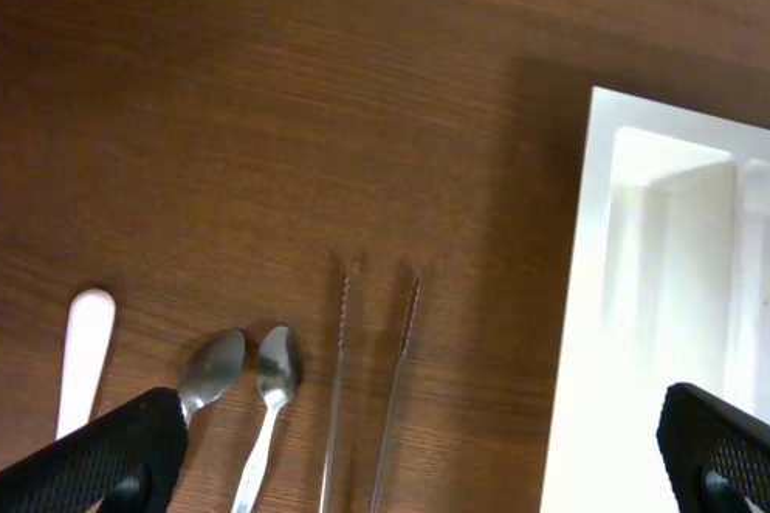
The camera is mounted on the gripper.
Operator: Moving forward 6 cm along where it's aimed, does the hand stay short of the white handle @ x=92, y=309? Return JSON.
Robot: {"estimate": true}
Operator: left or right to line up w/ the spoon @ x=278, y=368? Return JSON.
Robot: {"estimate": "left"}
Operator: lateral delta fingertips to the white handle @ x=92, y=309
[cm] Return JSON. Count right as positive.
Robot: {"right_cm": -18.1}
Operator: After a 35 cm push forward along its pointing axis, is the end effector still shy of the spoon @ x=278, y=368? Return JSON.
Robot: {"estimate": false}
